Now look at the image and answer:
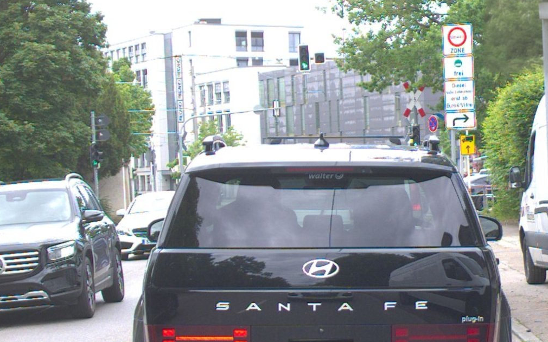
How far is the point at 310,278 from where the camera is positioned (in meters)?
8.18

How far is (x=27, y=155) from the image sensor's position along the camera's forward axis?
59.2 meters

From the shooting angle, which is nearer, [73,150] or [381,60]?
[381,60]

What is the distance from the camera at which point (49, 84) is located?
5687 cm

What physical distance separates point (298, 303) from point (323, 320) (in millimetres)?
192

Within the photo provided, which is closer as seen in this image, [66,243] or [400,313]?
[400,313]

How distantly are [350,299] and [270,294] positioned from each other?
1.40ft

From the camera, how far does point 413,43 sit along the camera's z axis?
5864cm

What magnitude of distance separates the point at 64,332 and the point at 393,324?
11287 mm

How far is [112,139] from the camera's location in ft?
218

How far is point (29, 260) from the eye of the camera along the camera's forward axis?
21.0m

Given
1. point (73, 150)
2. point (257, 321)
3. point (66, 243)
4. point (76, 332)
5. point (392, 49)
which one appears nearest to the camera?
point (257, 321)

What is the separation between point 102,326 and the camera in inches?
790

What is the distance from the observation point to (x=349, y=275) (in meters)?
8.24

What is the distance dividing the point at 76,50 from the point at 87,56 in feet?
16.6

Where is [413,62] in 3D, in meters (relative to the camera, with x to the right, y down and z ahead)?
(4.67, -3.63, 62.09)

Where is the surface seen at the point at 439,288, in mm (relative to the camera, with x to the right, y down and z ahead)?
(750, 531, 8416)

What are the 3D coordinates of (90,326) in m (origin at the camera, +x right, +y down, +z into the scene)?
(-1.96, 1.66, 20.03)

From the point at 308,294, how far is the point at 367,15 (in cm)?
5131

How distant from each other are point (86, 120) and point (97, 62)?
6.02 feet

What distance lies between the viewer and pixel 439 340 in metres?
8.32

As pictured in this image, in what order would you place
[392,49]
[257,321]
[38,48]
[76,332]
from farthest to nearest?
[392,49]
[38,48]
[76,332]
[257,321]

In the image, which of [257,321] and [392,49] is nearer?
[257,321]
